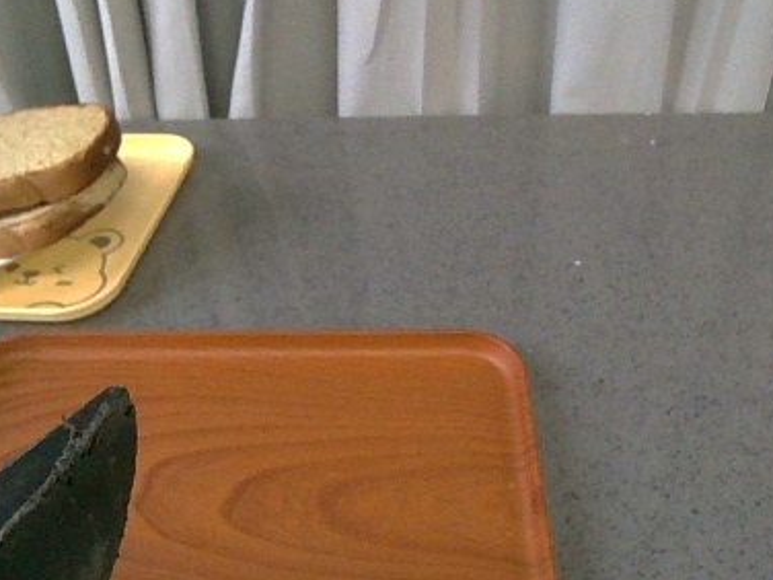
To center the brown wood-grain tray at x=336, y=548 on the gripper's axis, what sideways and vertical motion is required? Left by 4 cm, then down by 23 cm
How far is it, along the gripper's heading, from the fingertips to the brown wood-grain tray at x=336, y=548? 16 cm
